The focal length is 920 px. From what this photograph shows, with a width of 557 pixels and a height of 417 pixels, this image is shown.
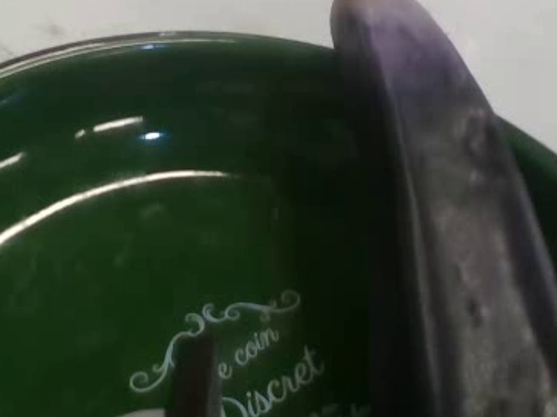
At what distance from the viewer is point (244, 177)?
0.902ft

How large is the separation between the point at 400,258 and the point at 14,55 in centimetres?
15.9

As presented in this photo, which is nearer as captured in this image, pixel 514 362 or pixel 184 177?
pixel 514 362

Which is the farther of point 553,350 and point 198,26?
point 198,26

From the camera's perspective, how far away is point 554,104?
34.3cm

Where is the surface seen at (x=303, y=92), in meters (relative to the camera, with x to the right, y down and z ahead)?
(0.008, -0.035, 0.280)

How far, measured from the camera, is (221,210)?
0.875 feet

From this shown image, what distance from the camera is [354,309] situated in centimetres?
25.4

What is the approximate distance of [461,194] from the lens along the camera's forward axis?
0.224 metres

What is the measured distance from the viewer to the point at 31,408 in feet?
0.708

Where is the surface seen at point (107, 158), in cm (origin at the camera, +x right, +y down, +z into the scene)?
(-4.9, -1.5, 26.4)

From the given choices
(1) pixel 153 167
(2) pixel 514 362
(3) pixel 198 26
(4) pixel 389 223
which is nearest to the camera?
(2) pixel 514 362

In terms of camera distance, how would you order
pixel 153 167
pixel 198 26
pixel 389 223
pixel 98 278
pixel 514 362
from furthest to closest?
pixel 198 26
pixel 153 167
pixel 98 278
pixel 389 223
pixel 514 362

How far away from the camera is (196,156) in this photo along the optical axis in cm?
27.4

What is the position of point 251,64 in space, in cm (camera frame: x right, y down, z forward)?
(-0.8, -4.3, 27.7)

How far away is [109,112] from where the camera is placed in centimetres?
26.6

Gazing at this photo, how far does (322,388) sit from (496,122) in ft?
0.272

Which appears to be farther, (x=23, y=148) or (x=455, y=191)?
(x=23, y=148)

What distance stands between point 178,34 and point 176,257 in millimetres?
69

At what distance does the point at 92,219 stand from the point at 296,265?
0.058 m

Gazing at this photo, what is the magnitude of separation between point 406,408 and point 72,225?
0.347 ft

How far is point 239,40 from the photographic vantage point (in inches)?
10.95

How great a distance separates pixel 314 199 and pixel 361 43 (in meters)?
0.048
